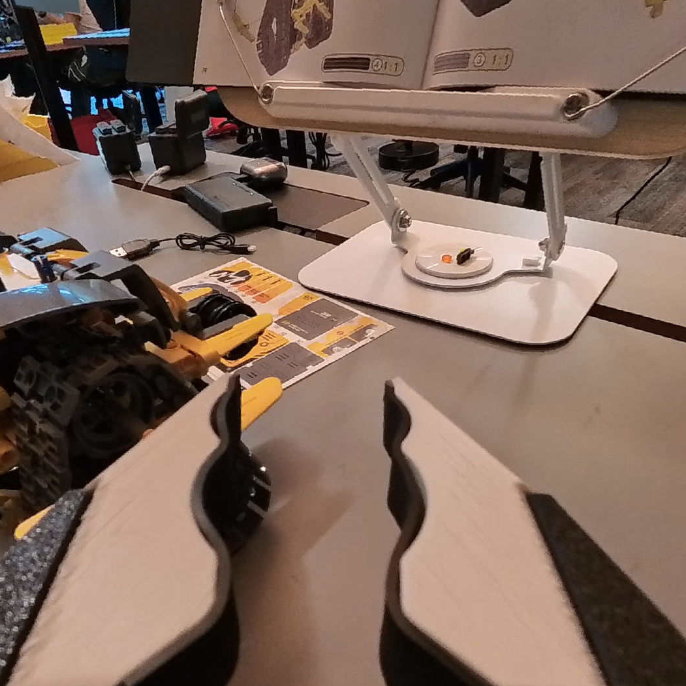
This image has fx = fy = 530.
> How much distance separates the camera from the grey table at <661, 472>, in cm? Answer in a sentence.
The distance between the lens and the grey table at <661, 472> is 25.7 cm.
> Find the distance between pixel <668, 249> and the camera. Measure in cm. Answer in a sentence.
From the viewpoint of this photo, pixel <668, 249> is 47.2 cm away.
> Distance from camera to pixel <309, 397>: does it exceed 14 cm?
Yep.
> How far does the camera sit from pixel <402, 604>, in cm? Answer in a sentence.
Pixel <402, 604> has a depth from the camera of 6.8 cm.
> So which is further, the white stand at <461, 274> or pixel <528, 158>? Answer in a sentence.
Checking the white stand at <461, 274> against pixel <528, 158>, the farther from the camera turns out to be pixel <528, 158>.
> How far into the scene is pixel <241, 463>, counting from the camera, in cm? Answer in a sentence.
The estimated depth of pixel <241, 463> from the camera is 22.2 cm.
